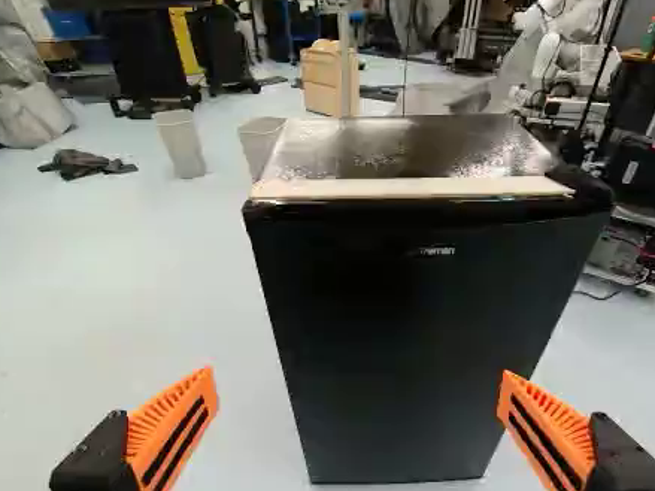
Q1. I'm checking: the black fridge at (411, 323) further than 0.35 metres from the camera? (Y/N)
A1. Y

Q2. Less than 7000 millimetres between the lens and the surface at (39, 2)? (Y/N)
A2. Y

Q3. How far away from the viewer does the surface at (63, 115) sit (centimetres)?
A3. 415.9 centimetres

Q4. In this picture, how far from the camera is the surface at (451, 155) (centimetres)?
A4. 58.5 centimetres

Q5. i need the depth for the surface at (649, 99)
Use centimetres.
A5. 213.2 centimetres

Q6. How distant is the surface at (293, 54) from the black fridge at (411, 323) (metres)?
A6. 7.257 metres

